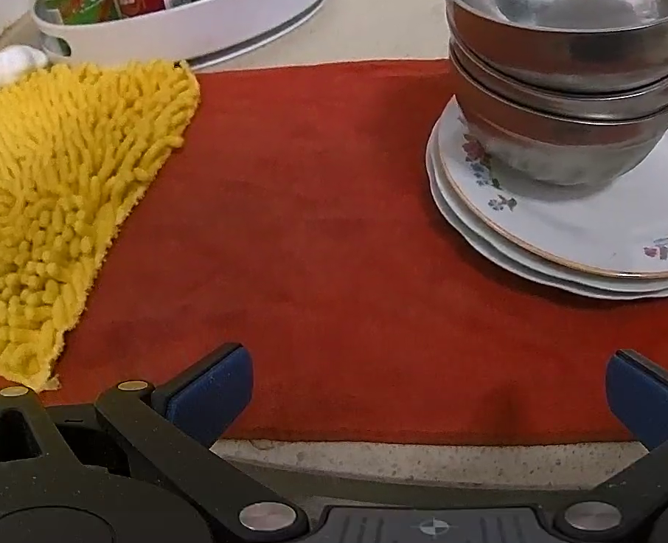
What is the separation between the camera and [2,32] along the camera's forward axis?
0.400 metres

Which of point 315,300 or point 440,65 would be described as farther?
point 440,65

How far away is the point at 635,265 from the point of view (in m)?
0.196

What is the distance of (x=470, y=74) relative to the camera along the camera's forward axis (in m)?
0.199

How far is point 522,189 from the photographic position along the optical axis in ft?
0.769

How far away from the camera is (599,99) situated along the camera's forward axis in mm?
166

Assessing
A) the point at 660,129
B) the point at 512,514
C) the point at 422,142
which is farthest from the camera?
the point at 422,142

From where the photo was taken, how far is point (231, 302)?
242mm

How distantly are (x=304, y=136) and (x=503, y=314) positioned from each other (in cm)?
15.3

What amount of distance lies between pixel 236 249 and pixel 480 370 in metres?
0.125

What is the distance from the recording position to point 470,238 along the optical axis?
9.10 inches

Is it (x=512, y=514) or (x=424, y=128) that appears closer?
(x=512, y=514)

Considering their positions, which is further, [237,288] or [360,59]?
[360,59]

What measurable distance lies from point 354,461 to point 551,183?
0.484 ft

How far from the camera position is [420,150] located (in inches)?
11.17

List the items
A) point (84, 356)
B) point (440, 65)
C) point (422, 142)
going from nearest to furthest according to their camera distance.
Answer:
point (84, 356), point (422, 142), point (440, 65)

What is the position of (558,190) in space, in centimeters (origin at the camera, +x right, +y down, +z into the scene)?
(10.0, -3.6, 23.0)

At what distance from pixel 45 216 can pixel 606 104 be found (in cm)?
27.5

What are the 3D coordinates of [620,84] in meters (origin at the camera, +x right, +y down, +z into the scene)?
(0.095, -0.063, 0.159)

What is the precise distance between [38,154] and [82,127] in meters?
0.034

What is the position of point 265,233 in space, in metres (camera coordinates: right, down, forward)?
(-0.033, -0.018, 0.263)

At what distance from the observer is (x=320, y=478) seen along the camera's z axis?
0.642ft

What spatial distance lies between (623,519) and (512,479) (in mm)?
138
